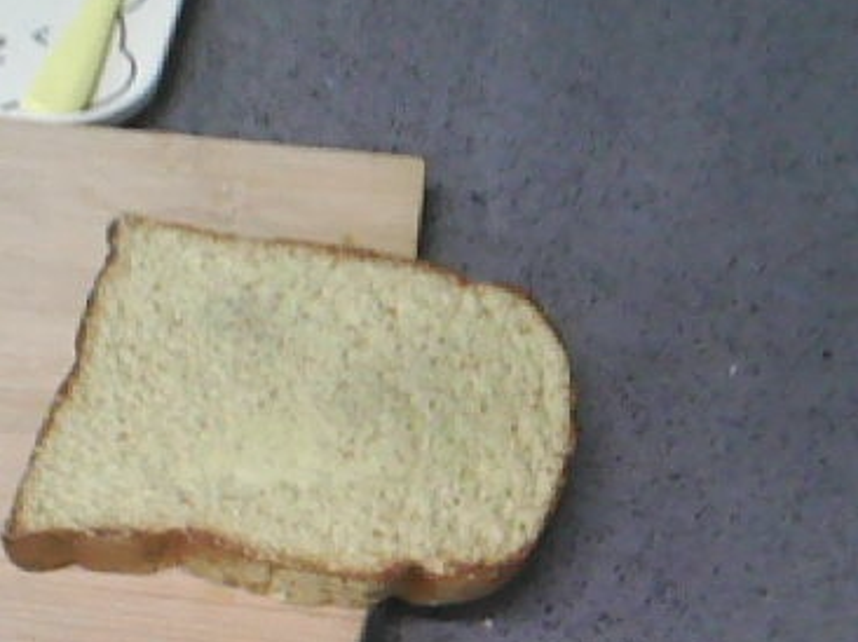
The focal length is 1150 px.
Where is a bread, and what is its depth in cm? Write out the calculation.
Pixel: (305, 422)
Endpoints: (60, 389), (565, 465)
Apparent size = sqrt((565 - 60)^2 + (465 - 389)^2) = 511 px
Physical size: about 14.0 cm
Distance from the camera = focal length * physical size / apparent size = 1150 * 14.0 / 511 = 31.5 cm
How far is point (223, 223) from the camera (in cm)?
37.8
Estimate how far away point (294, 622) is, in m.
0.301
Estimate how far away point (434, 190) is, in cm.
41.0
